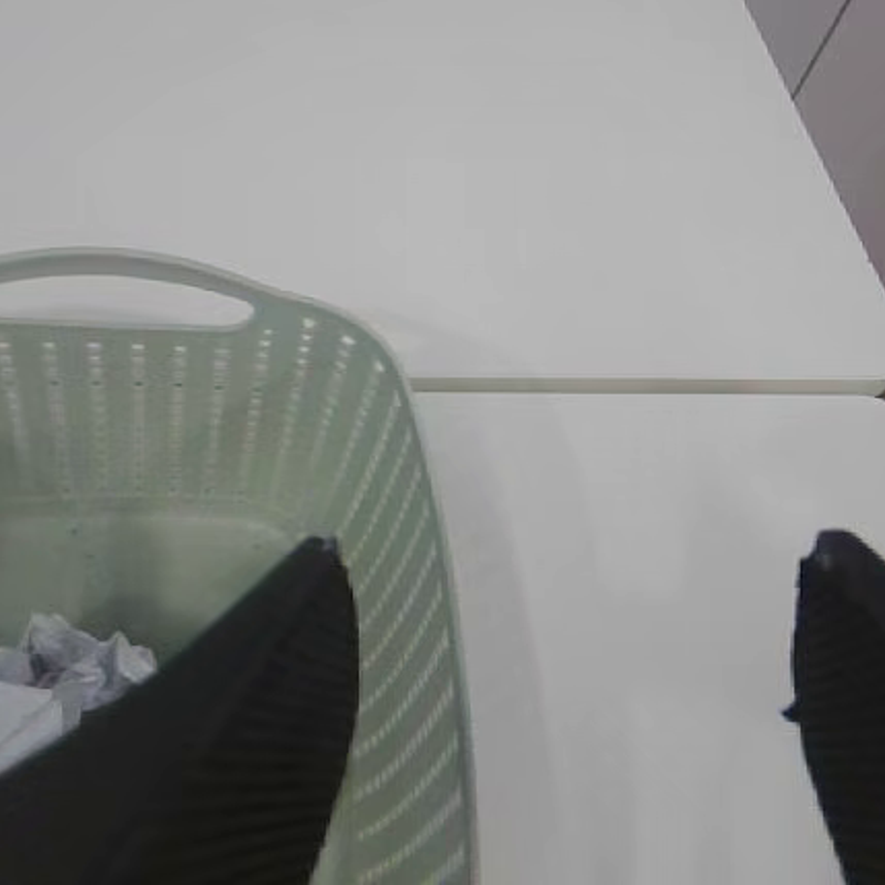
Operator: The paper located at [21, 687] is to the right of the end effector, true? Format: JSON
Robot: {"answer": false}
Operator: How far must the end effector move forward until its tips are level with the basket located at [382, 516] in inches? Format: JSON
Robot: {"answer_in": 5.6}
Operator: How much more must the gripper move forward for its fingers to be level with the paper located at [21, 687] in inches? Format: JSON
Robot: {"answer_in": 3.0}
